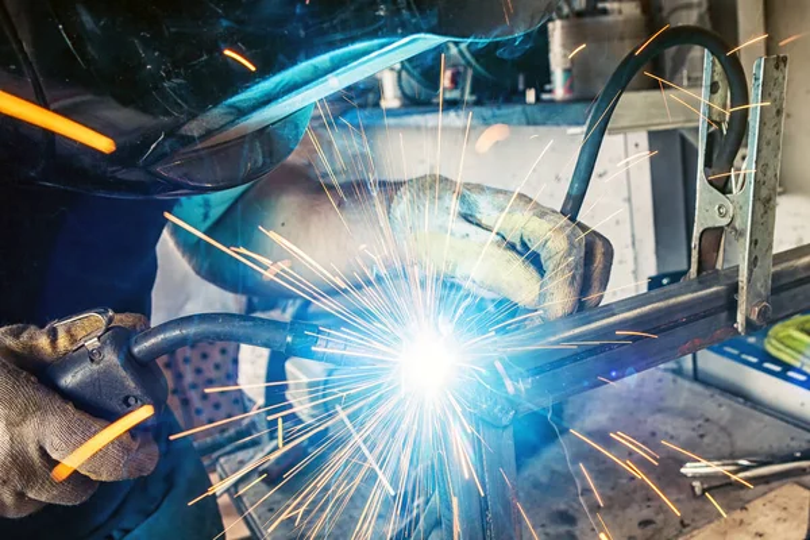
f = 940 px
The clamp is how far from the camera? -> Along the camera's viewing axis, the clamp is 66.0 cm out.
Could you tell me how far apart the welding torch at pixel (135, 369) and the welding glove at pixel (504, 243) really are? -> Taking depth into account, the welding torch at pixel (135, 369) and the welding glove at pixel (504, 243) are 30.1 cm apart.
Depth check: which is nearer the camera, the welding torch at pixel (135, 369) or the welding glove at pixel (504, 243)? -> From the camera's viewpoint, the closer of the welding torch at pixel (135, 369) and the welding glove at pixel (504, 243) is the welding torch.
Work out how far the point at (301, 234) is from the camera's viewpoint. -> The distance from the camera to the point at (301, 234) is 92.6 cm.
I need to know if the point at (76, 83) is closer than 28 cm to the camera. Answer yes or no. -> No
